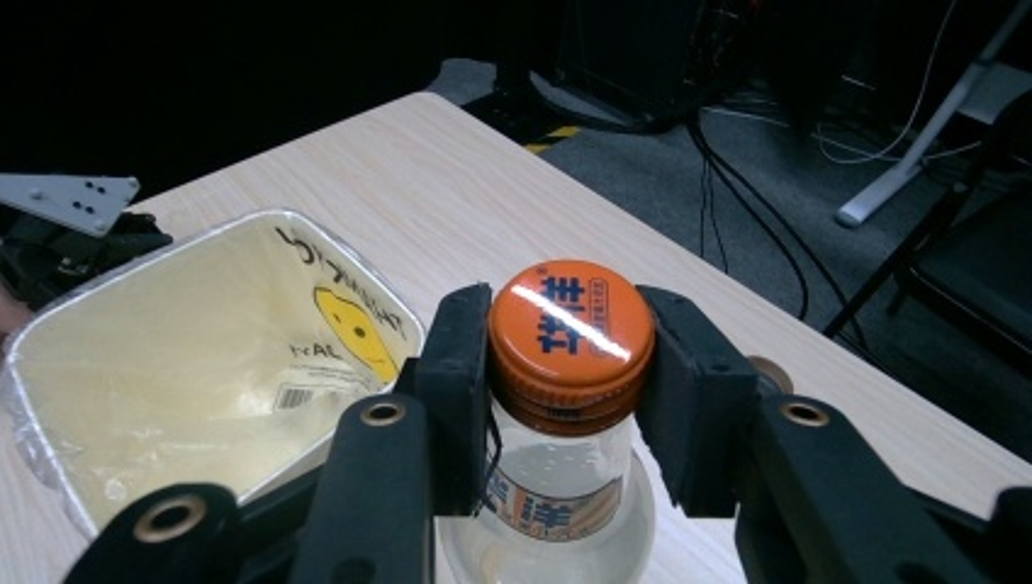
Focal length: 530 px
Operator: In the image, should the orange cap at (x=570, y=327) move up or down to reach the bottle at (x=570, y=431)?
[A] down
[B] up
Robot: [A]
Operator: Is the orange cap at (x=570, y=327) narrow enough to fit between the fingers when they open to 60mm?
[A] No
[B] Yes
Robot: [B]
